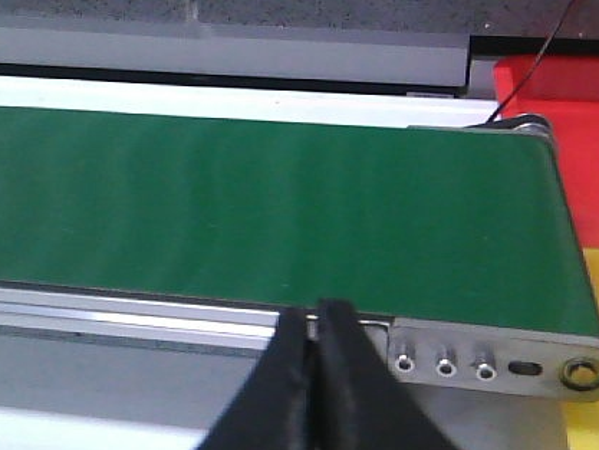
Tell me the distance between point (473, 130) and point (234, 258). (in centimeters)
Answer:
16
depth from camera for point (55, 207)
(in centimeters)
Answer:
32
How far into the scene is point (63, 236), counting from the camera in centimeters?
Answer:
31
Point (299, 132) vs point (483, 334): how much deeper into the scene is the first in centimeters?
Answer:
13
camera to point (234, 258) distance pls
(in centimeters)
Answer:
29
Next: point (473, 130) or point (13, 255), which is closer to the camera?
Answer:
point (13, 255)
